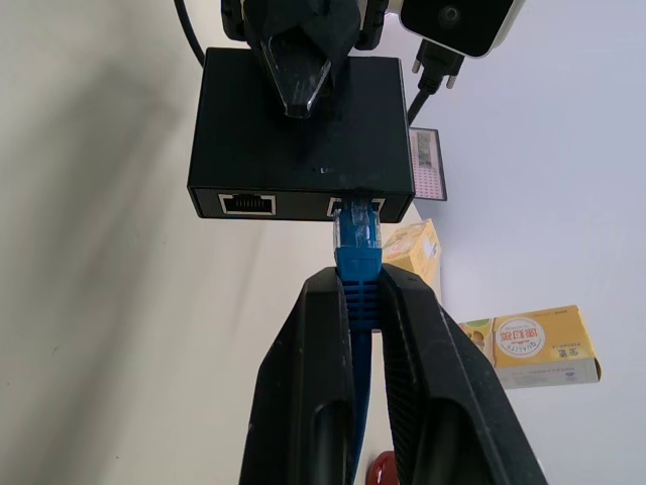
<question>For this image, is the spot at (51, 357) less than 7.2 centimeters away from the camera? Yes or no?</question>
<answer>No.</answer>
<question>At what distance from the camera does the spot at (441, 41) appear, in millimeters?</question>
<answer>Approximately 171 millimeters.</answer>
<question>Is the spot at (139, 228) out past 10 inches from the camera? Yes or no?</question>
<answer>No.</answer>
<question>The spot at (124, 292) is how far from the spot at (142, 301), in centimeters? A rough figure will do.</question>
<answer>Approximately 1 centimeter.</answer>
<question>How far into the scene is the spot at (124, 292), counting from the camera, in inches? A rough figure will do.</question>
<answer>Approximately 7 inches.</answer>
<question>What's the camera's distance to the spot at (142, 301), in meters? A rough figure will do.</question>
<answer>Approximately 0.20 meters.</answer>
